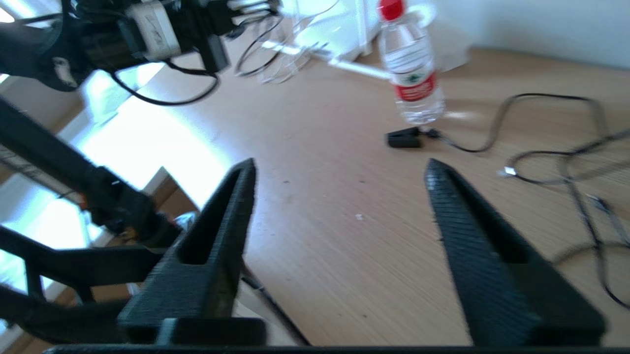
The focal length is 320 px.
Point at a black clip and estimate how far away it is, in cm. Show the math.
Location: (403, 138)
Endpoints: (387, 141), (418, 137)
Span in the image = √((418 − 387)² + (141 − 137)²) = 31 px
Real span ≈ 5.0 cm
Distance = focal length × real span ÷ span in the image = 320 × 5.0 ÷ 31 = 51.6 cm
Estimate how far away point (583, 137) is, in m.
0.402
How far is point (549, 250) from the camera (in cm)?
35.6
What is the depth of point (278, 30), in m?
0.934
